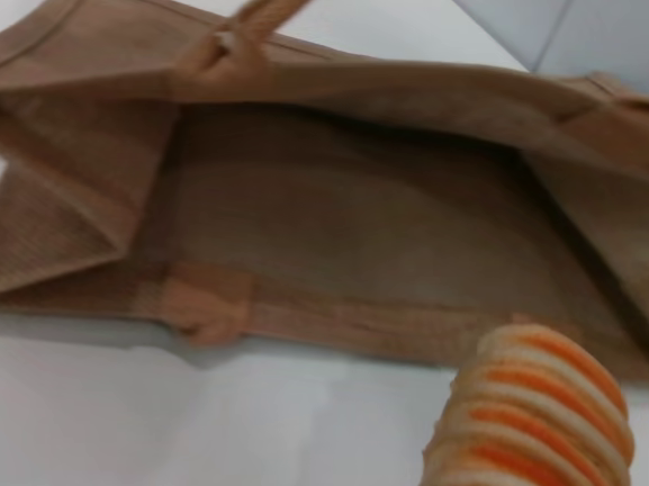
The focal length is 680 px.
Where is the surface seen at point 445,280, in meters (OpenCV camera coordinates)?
(0.058, 0.018, 0.325)

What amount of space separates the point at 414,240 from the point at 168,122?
0.134m

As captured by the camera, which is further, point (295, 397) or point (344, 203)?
point (344, 203)

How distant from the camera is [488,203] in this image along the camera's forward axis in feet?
1.243

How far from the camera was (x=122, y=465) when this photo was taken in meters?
0.241

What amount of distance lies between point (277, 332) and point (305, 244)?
5.5 centimetres

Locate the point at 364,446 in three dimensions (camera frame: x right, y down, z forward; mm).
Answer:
(16, 79, 266)

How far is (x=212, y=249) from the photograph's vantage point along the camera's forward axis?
1.000ft

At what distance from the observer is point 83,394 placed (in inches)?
10.07

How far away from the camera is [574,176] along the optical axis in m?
0.353

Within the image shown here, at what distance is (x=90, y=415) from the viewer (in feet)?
0.823

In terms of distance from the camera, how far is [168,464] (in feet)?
0.803

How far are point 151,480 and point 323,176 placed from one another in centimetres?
18.1

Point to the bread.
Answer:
(530, 426)

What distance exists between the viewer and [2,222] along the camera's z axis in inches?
11.40

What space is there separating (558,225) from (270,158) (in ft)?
0.538

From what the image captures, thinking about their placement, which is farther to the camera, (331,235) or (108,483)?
(331,235)

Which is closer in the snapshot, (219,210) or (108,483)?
(108,483)
